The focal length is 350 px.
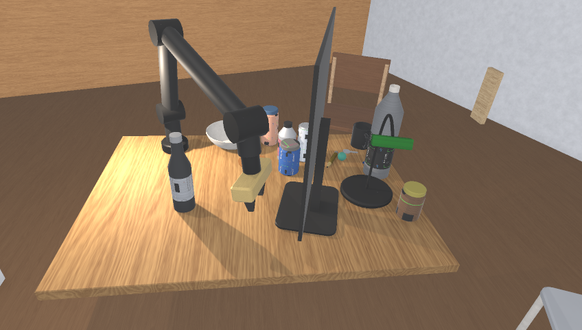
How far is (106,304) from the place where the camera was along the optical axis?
1.69 metres

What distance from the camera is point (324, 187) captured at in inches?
43.84

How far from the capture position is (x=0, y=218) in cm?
213.1

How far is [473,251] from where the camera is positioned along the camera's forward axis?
2.14m

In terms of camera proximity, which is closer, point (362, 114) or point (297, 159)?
point (297, 159)

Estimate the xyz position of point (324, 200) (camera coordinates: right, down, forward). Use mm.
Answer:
(100, 106, 1057)

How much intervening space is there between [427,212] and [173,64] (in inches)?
78.14

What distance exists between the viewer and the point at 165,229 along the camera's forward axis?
3.042 ft

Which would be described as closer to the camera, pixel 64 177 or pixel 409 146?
pixel 409 146

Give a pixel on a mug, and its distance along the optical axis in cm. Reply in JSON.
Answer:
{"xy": [360, 135], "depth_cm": 132.2}

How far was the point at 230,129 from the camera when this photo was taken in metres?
0.76

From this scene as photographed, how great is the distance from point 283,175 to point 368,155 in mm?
289

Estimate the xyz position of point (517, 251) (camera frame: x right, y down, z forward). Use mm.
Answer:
(1386, 532, 2155)

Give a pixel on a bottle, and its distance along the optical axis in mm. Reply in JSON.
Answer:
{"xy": [384, 153], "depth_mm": 1133}

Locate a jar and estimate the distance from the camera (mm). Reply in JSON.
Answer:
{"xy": [273, 126], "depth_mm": 1284}

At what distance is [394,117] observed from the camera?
106.5 centimetres

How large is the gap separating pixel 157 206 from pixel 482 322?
64.75 inches

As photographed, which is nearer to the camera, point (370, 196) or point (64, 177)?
point (370, 196)

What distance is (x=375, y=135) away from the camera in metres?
0.79

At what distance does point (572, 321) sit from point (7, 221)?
2.84 metres
